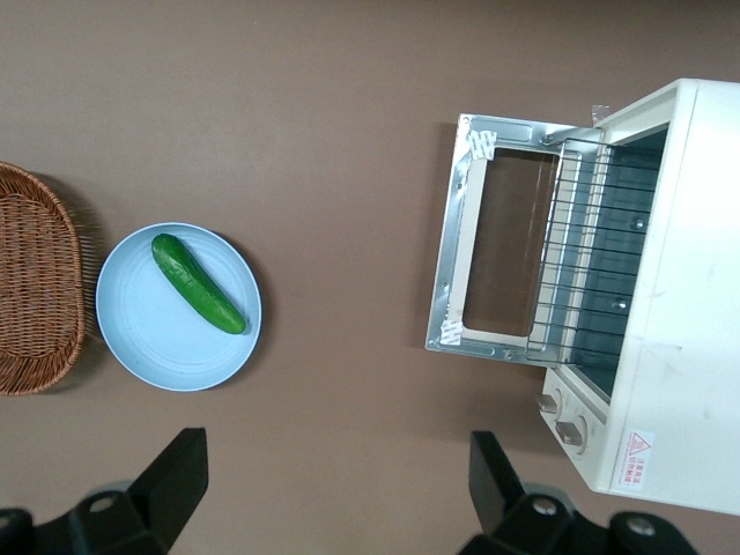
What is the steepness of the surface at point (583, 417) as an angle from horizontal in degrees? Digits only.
87
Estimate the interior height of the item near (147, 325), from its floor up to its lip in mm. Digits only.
19
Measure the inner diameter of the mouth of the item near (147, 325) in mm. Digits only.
213
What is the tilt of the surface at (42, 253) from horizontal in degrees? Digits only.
0
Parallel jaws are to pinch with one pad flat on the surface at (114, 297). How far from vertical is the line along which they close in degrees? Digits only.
27
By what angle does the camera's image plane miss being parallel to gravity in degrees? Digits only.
81
